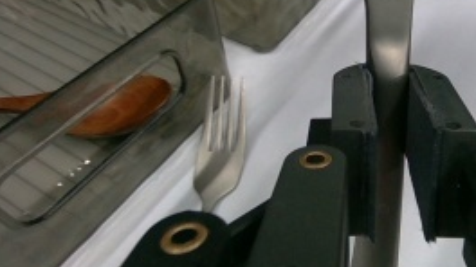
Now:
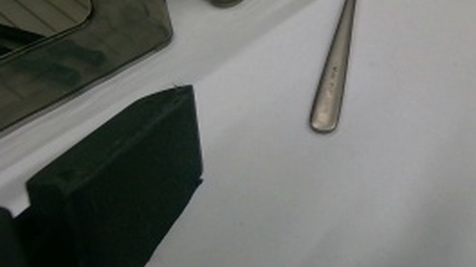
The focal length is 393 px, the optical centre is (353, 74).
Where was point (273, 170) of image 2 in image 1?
out of view
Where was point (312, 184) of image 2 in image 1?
out of view
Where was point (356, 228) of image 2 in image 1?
out of view
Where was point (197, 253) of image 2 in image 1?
out of view
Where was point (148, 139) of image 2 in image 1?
on the gripper
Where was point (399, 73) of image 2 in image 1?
out of view
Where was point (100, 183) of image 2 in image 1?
on the gripper
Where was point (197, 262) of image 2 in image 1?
out of view
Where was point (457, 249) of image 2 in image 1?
out of view
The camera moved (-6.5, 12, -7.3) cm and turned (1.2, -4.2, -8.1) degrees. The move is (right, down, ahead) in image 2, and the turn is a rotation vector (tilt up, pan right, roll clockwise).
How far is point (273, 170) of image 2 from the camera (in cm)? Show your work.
In image 1: out of view, so can't triangulate
Estimated depth: about 16.0 cm
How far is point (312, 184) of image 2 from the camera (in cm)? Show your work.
In image 1: out of view, so can't triangulate
Estimated depth: about 15.8 cm
